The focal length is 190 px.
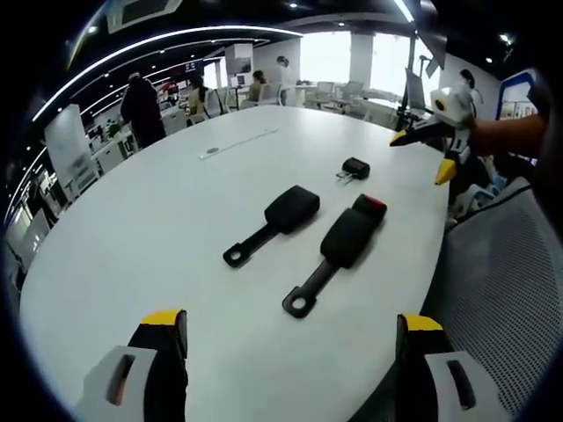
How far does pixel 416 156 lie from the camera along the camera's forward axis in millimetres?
469

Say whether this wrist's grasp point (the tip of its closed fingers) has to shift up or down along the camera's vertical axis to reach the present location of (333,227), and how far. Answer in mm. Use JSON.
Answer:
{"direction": "up", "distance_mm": 56}

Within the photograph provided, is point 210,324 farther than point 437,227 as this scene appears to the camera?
No

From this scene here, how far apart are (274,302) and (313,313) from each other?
43mm

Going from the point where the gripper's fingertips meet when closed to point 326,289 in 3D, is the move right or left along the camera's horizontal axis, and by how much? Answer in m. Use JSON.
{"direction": "right", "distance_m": 0.037}

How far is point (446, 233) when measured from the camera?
261mm

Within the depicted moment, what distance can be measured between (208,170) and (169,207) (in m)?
0.136

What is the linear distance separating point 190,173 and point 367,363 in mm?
479

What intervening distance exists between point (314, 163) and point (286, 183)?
0.099 m

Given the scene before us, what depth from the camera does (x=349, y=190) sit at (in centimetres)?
32.7

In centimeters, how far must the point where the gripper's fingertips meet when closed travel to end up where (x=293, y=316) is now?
7.2

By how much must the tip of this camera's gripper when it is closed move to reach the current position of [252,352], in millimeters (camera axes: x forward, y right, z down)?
(35, -41, 67)

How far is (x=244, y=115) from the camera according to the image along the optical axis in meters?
0.765

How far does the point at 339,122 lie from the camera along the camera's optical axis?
0.660 metres

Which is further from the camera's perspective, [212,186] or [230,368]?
[212,186]

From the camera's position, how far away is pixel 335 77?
307.5 cm

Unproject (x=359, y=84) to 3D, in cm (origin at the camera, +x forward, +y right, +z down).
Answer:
(263.6, 130.9, -266.7)

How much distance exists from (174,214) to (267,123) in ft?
1.711

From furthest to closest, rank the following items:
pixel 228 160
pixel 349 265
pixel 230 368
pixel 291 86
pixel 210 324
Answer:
pixel 291 86
pixel 228 160
pixel 349 265
pixel 210 324
pixel 230 368

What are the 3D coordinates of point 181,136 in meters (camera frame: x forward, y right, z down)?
(0.625, -0.457, -0.372)

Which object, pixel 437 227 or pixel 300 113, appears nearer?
pixel 437 227

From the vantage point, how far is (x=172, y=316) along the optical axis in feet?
0.252

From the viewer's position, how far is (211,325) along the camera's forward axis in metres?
0.168

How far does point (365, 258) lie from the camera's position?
0.741ft

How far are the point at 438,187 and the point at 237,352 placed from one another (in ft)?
1.693

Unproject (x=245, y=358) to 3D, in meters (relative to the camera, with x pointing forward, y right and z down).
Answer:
(0.146, -0.044, 0.130)

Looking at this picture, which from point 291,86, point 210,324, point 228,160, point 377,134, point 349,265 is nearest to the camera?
point 210,324
